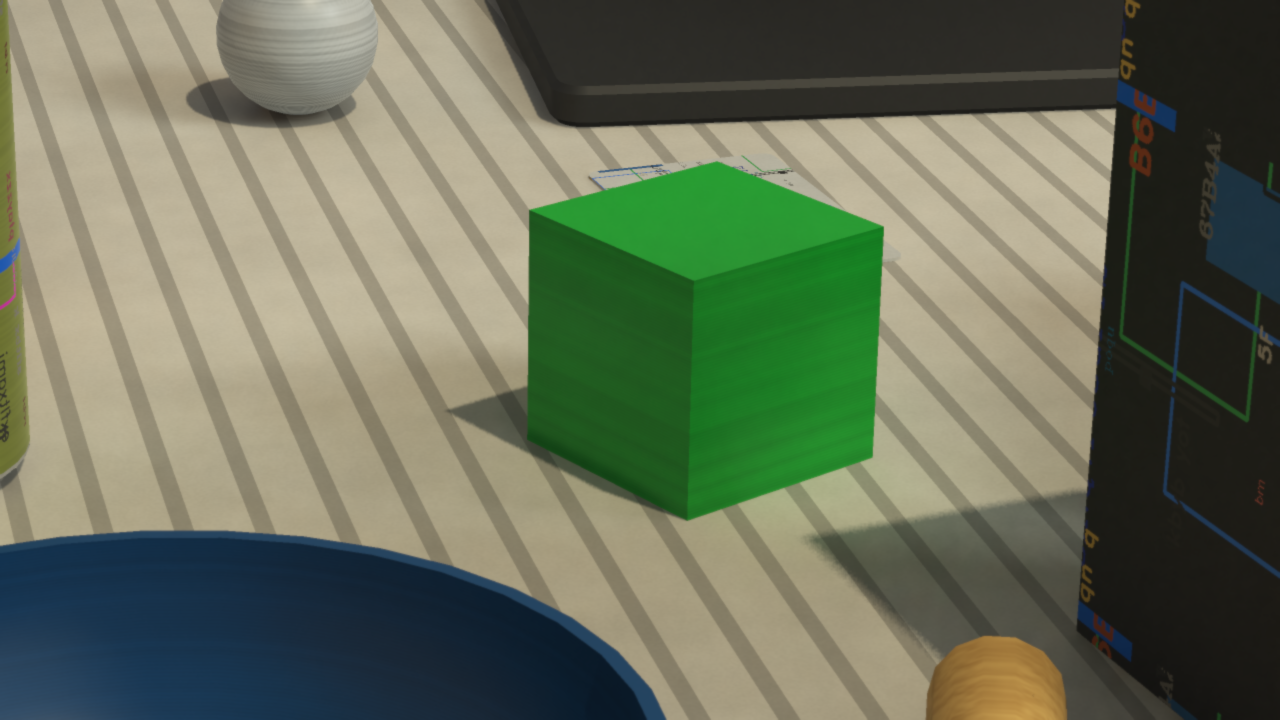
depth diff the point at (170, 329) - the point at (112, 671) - 219 millimetres
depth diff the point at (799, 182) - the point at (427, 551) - 215 millimetres
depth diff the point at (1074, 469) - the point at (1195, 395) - 127 millimetres
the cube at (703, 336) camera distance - 701 millimetres
